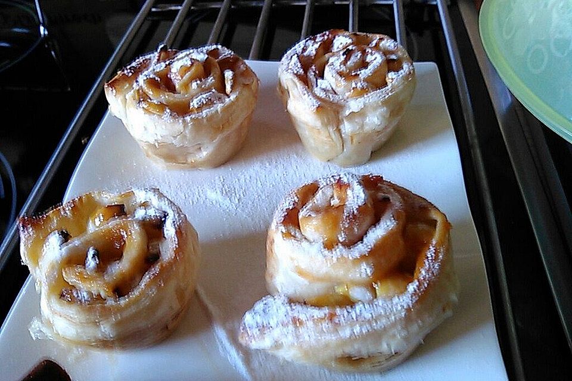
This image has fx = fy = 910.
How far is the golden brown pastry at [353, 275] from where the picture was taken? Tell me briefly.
Somewhere near 35.1cm.
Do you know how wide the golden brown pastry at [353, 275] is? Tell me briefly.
Something like 7.7cm.
